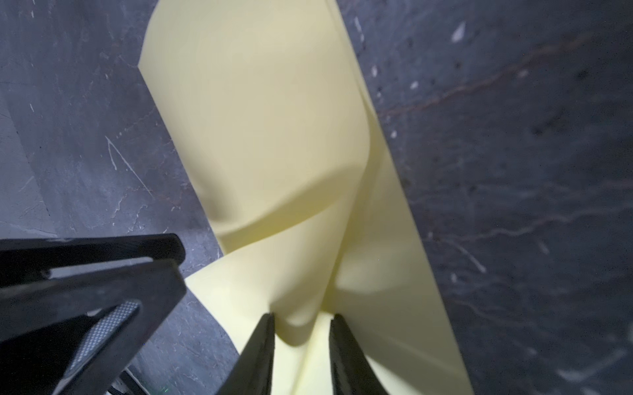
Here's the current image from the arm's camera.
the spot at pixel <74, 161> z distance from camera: 23.1 centimeters
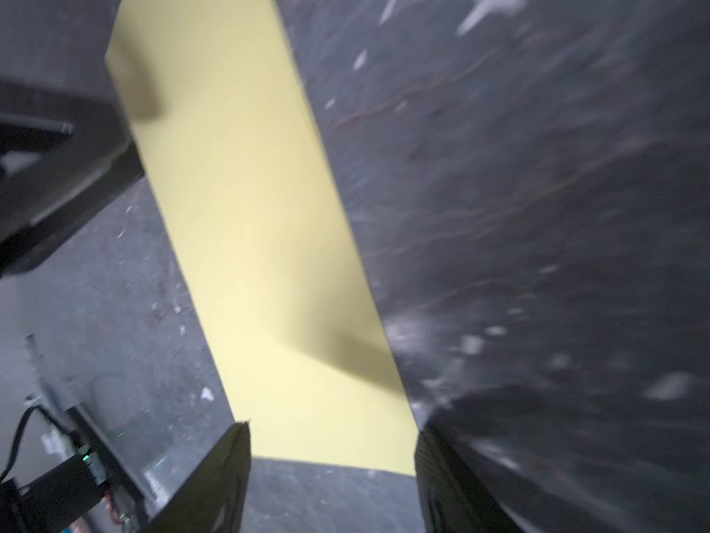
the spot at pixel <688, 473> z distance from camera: 6.6 centimeters
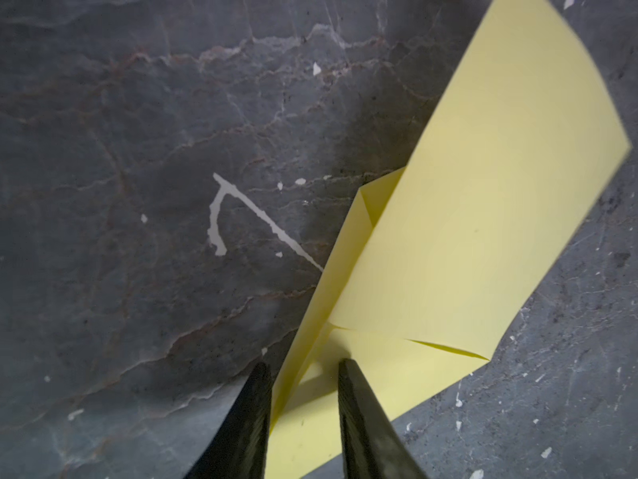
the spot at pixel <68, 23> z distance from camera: 6.5 centimeters
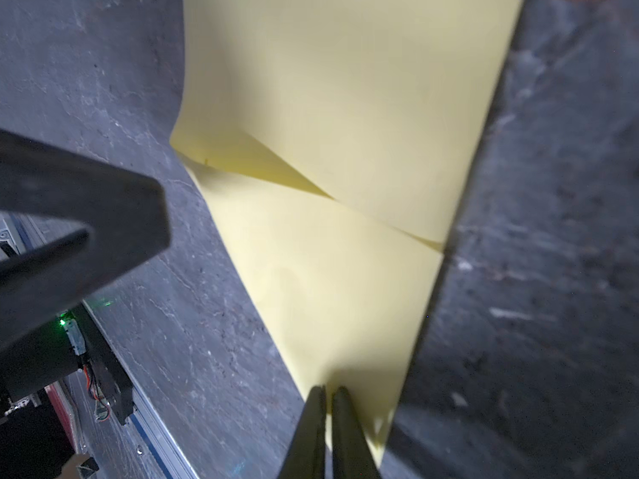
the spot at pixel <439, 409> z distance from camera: 7.4 centimeters
